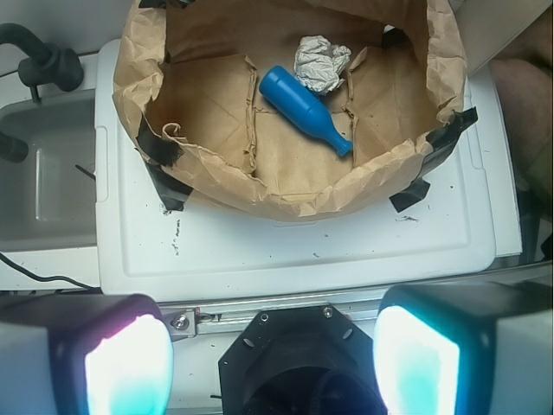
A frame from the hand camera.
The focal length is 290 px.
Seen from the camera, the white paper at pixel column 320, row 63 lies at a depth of 0.27 metres.
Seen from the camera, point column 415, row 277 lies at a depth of 0.27 metres.
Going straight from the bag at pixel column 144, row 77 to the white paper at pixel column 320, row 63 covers 0.16 metres.
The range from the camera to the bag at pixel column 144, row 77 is 0.19 metres.
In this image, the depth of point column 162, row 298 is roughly 0.28 metres.
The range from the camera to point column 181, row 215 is 0.29 metres.
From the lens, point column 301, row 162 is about 0.28 metres away.
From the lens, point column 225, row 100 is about 0.29 metres away.
